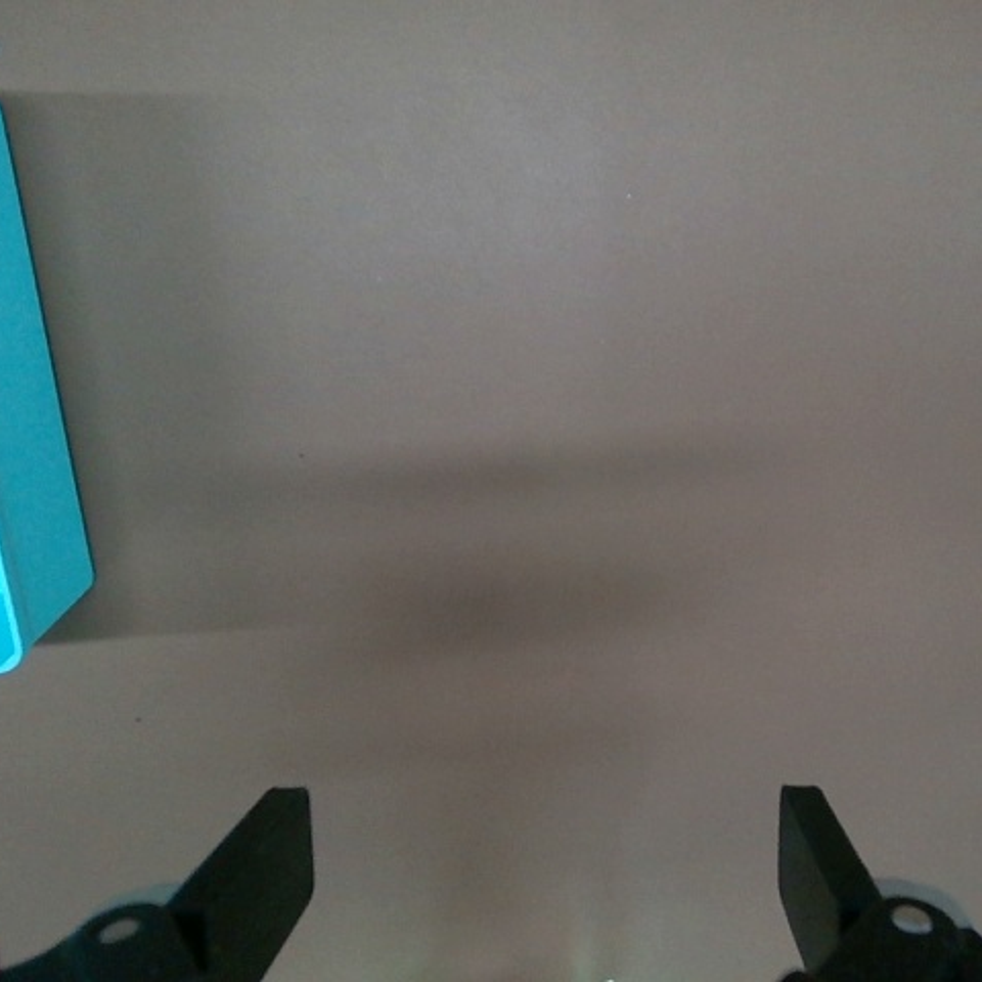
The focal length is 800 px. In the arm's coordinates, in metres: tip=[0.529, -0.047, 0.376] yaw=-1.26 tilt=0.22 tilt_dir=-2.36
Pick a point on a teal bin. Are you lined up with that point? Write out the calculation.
Teal bin: pixel (11, 537)
Where the gripper would land: (521, 432)
Gap right in the image ≈ -0.280 m
Gap up in the image ≈ -0.027 m
Image right, in the arm's axes = (cos(yaw), sin(yaw)) = (cos(-1.26), sin(-1.26)) = (0.306, -0.952)
Image up, in the arm's axes = (-sin(yaw), cos(yaw)) = (0.952, 0.306)
Move = gap right × image right + gap up × image up = -0.280 × (0.306, -0.952) + (-0.027) × (0.952, 0.306) = (-0.111, 0.258) m
New position = tip + move = (0.529, -0.047) + (-0.111, 0.258) = (0.418, 0.211) m
Length of the move = √((-0.111)² + 0.258²) = 0.281 m
Lined up (within 0.02 m)? 0.281 ≥ 0.02, so no
